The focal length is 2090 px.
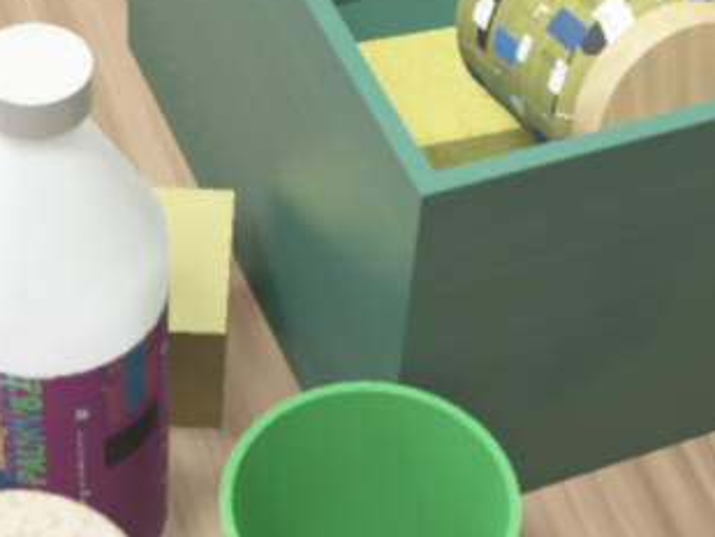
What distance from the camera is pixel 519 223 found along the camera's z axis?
0.61m

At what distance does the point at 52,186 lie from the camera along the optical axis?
0.56 metres

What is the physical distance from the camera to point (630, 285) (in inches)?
25.86

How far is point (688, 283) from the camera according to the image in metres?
0.67

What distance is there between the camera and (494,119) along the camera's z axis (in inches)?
30.97

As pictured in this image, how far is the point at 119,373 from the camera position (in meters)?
0.60

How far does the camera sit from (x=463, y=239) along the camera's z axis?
1.982ft

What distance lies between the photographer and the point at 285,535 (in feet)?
2.17

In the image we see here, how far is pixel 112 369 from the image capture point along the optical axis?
1.948ft
